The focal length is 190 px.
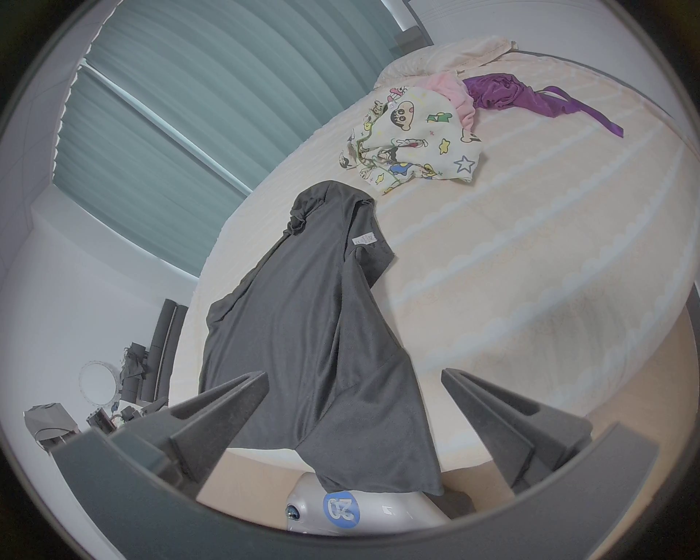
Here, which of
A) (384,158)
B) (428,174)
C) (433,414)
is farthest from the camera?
(384,158)

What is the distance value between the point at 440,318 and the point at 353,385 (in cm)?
11.1

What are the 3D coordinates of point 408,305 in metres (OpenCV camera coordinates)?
(0.063, 0.027, 0.195)

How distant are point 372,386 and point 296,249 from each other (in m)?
0.300

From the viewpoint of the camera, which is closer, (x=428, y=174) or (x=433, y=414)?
(x=433, y=414)

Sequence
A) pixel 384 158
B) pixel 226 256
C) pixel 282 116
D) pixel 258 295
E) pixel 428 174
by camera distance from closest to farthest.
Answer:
pixel 428 174 → pixel 384 158 → pixel 258 295 → pixel 226 256 → pixel 282 116

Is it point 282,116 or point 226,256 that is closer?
point 226,256

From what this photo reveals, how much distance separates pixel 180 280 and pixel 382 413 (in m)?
2.898

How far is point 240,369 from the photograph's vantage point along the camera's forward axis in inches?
12.50

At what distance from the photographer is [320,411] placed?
186 mm

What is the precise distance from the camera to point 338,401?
0.178 metres

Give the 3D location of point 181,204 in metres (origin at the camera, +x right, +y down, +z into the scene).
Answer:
(-1.659, -0.753, 1.405)

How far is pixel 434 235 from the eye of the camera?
8.38 inches

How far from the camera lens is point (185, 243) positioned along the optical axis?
1.756 meters

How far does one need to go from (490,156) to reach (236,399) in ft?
1.218

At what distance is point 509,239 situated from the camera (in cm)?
15.5

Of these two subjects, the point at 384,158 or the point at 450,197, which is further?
the point at 384,158

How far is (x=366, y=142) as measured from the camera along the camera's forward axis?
0.306 m

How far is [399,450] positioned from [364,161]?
45.5 centimetres

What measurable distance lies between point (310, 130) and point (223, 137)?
0.699m

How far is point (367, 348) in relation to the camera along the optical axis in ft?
0.615

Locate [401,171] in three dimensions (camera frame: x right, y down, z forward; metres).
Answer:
(0.085, -0.175, 0.273)

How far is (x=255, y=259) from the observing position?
51.6 centimetres
